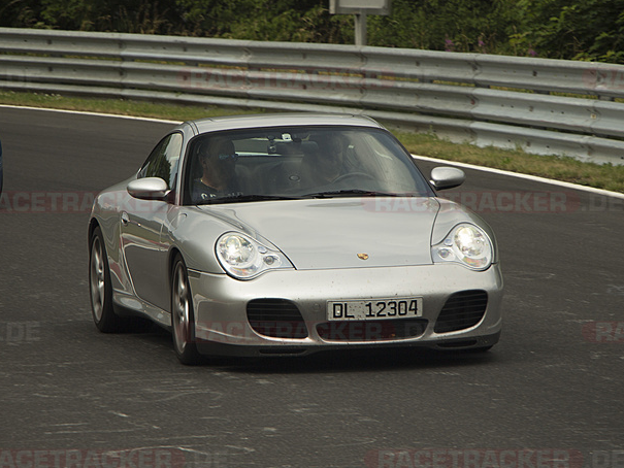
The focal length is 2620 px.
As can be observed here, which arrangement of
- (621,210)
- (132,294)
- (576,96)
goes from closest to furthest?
(132,294) < (621,210) < (576,96)

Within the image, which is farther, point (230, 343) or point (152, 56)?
point (152, 56)

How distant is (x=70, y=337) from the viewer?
1551 centimetres

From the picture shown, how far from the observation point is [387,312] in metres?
12.9

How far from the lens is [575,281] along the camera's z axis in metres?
18.5

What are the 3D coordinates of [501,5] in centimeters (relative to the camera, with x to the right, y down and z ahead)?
(424, -510, 5853)

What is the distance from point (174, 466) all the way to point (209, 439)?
74cm

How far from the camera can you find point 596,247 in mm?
21096

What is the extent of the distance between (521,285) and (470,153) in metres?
13.2

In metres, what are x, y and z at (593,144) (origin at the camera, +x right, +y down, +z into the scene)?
(3.11, -0.99, 28.95)

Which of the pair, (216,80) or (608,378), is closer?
(608,378)

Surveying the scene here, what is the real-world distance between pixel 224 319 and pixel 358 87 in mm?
23628

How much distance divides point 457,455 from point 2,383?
352 cm

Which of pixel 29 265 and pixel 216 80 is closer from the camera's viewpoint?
pixel 29 265

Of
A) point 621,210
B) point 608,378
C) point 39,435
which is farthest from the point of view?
point 621,210

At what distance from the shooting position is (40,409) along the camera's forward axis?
1194cm

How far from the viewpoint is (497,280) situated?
13.7m

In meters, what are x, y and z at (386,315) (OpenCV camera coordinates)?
(0.37, 0.40, 12.94)

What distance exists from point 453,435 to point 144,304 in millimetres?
4631

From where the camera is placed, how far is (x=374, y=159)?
50.5ft

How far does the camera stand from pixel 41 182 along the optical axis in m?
28.8

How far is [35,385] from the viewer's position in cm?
1300

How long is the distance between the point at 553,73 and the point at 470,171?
2.07 metres
